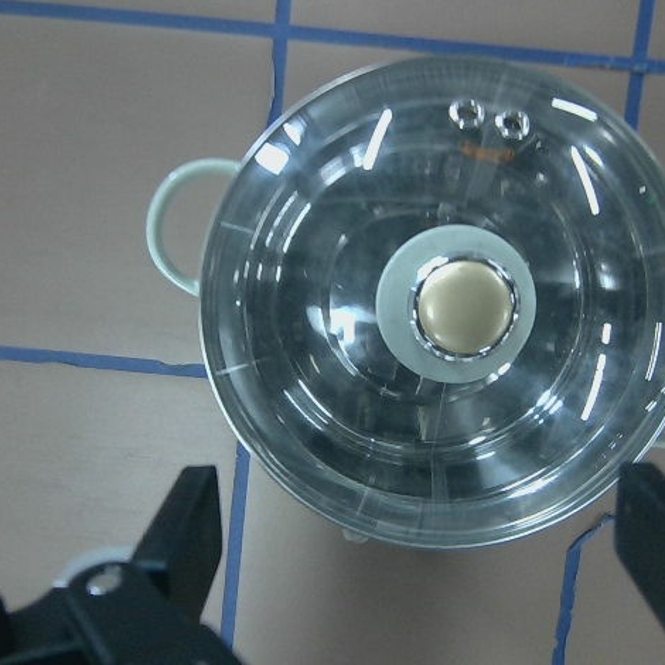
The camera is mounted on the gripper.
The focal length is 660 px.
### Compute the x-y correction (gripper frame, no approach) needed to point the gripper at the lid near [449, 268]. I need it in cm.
Move 1.8 cm right and 3.8 cm up.

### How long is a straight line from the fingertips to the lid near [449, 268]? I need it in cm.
Looks like 11.9 cm.

